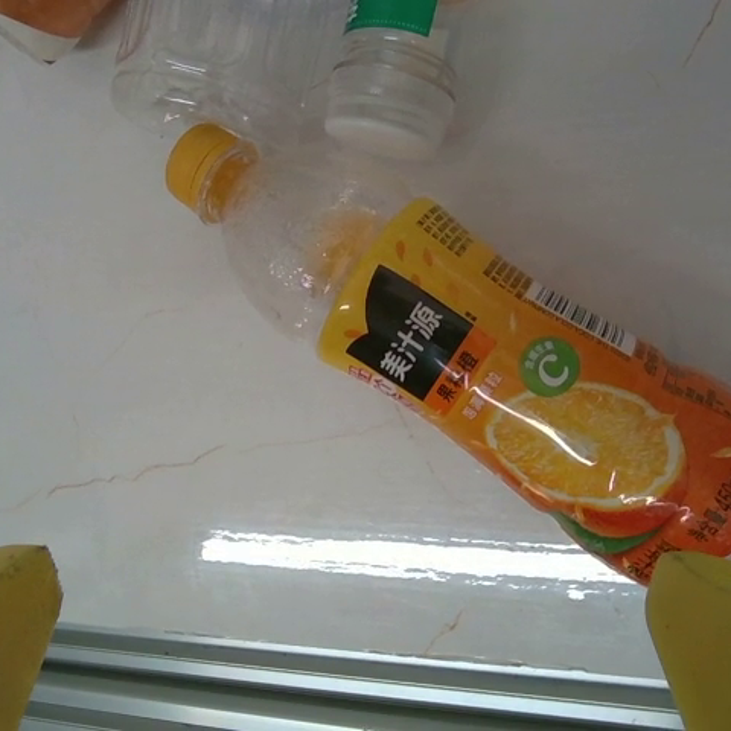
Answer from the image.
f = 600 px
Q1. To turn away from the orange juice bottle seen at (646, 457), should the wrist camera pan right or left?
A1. left

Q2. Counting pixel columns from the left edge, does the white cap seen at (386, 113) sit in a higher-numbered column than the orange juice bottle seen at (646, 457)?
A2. no

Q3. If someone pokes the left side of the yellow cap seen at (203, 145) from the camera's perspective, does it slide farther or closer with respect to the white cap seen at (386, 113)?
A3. closer

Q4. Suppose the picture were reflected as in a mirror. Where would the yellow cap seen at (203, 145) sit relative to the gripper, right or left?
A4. right

